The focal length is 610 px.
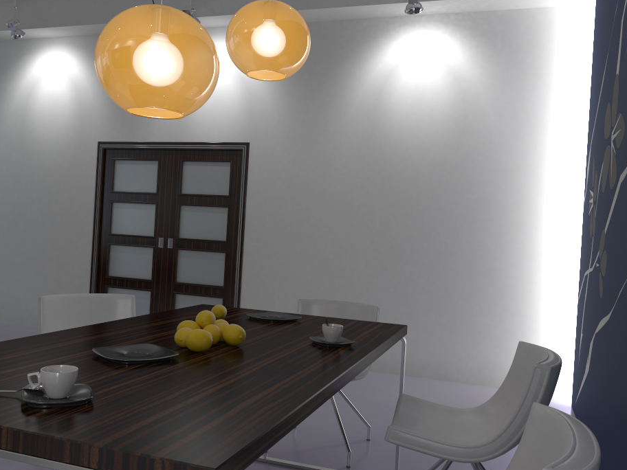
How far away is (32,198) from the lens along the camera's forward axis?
6.71 m

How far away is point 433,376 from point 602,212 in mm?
2253

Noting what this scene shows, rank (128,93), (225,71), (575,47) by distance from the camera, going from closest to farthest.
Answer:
(128,93) → (575,47) → (225,71)

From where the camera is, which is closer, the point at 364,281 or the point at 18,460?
the point at 18,460

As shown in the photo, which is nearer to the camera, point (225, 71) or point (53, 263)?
point (225, 71)

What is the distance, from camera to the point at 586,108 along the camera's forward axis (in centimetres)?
500

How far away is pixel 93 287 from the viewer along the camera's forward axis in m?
6.43

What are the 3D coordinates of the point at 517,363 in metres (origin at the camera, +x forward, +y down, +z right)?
(2.54, 0.53, 0.84)

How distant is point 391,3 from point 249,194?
2151 millimetres

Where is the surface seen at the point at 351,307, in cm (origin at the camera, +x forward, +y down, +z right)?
(369, 44, 23)

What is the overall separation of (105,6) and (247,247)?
283 cm

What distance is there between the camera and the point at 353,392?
15.5ft

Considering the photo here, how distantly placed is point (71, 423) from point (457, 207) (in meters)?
4.47

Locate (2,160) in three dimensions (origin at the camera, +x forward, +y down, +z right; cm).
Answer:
(685, -85, -353)

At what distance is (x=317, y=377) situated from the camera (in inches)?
69.6

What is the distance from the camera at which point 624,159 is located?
305cm

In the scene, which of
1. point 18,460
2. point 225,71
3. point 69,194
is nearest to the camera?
point 18,460

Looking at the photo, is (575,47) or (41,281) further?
(41,281)

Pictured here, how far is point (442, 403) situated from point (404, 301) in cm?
109

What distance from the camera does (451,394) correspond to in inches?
191

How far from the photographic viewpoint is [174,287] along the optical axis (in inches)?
243

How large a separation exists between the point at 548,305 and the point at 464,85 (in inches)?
78.4

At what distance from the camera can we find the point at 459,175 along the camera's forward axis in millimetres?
5301
